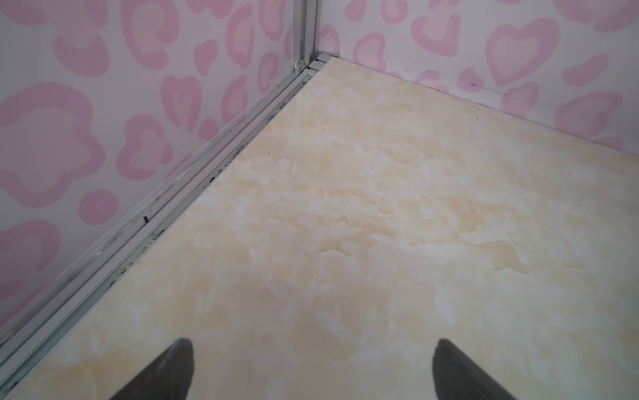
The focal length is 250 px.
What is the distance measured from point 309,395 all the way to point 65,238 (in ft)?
0.80

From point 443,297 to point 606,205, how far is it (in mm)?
221

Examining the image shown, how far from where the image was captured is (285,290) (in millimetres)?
189

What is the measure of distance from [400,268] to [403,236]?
0.100 ft

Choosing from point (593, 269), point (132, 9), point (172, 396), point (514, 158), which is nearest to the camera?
point (172, 396)

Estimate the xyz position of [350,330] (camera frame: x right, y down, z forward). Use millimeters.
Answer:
(22, 87, 177)

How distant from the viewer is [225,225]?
0.22 metres

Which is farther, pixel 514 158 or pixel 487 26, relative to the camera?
pixel 487 26

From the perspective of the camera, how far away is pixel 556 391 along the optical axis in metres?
0.17

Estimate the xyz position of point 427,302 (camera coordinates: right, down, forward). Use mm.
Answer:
(82, 74, 194)

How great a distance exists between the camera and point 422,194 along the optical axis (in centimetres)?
25.7

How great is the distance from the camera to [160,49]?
0.768 feet

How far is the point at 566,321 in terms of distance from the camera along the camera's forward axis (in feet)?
0.64

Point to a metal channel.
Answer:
(146, 226)

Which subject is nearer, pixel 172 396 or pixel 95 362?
pixel 172 396

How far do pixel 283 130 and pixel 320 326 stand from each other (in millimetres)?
203

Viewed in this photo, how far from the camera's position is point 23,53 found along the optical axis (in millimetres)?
156

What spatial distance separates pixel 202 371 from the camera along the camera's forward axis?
0.15 m
